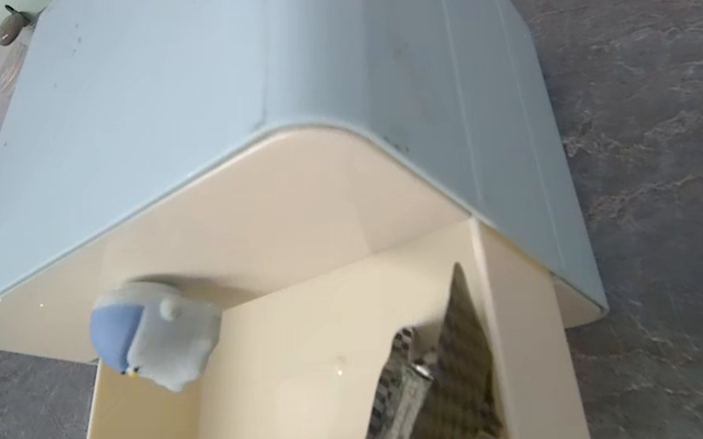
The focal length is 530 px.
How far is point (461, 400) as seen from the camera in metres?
0.120

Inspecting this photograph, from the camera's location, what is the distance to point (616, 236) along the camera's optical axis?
0.208m

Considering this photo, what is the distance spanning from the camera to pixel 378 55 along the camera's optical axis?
10.5 cm

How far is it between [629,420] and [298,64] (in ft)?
0.551

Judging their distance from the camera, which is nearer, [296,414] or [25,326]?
[25,326]

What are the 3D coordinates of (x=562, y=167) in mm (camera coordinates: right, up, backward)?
(83, 20, -206)

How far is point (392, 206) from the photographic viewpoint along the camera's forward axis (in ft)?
0.380

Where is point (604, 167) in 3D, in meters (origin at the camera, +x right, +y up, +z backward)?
(0.105, 0.021, -0.218)

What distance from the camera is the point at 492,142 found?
14.5 centimetres

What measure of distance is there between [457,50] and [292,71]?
0.068 metres

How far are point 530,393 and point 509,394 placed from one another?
0.011 m

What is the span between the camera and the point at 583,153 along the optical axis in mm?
226

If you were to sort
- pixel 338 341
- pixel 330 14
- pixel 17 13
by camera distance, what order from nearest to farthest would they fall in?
pixel 330 14
pixel 338 341
pixel 17 13

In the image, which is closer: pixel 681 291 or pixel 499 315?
pixel 499 315

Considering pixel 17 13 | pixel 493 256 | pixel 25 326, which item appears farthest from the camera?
pixel 17 13

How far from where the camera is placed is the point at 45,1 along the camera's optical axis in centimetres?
36.7

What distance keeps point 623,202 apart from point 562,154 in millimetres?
29

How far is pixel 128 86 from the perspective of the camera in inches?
5.33

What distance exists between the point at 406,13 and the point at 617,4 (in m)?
0.164

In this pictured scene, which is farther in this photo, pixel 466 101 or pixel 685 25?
pixel 685 25

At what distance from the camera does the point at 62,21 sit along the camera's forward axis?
0.646ft

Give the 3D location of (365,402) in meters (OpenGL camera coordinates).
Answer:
(0.005, -0.056, -0.184)

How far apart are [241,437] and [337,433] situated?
0.051 m
